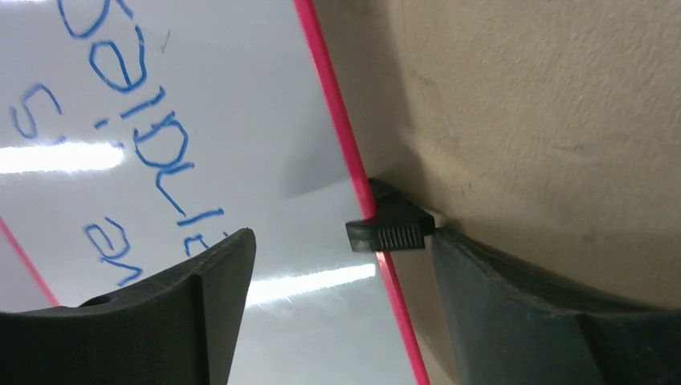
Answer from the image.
the small black clip seen at <389, 228> L-R distance from jaws: Right by 1.8cm.
